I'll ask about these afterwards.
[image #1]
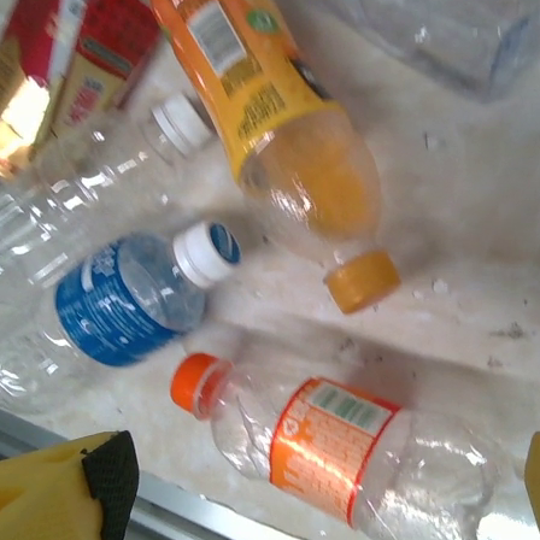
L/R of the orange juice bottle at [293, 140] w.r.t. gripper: left
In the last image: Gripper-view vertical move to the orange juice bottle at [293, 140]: up
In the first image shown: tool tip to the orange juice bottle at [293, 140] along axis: 140 mm
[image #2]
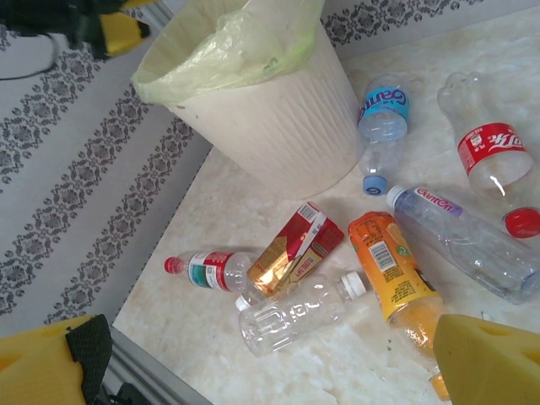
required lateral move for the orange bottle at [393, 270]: right
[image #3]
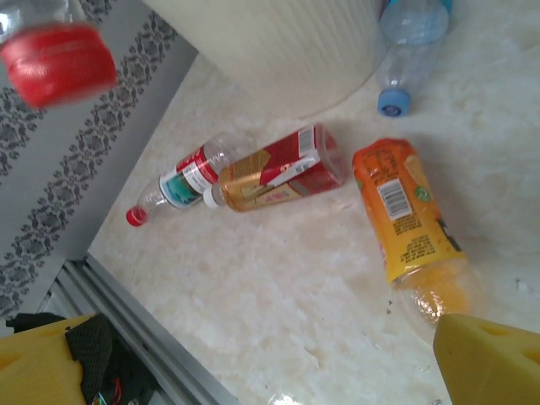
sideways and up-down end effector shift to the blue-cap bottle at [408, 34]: 154 mm to the right and 85 mm up
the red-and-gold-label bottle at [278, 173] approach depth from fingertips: 269 mm
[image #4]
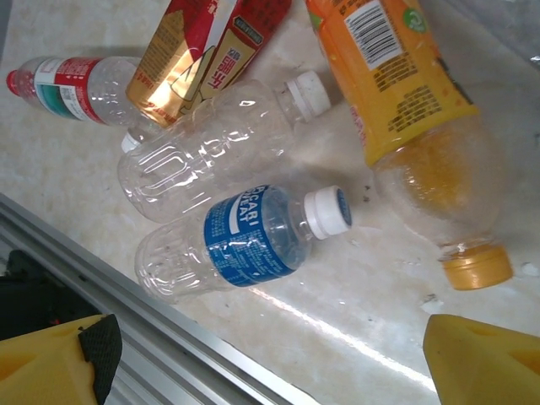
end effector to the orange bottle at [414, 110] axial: 97 mm
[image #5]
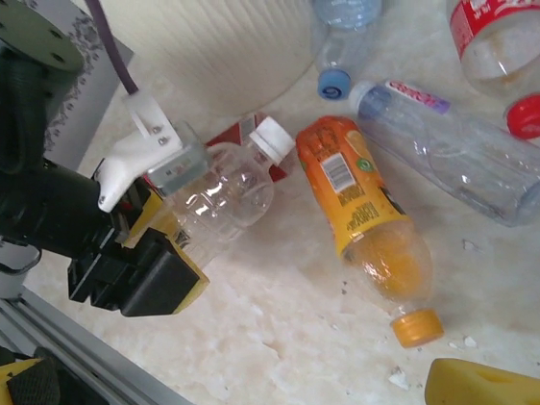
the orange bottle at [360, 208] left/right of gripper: right
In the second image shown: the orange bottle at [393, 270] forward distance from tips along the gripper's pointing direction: 217 mm
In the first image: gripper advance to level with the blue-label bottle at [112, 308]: 131 mm
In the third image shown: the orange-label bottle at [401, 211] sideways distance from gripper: 106 mm to the right
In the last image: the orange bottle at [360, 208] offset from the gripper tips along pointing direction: 198 mm
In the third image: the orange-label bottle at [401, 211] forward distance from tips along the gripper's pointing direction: 169 mm
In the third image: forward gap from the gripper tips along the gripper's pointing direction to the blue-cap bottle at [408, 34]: 339 mm
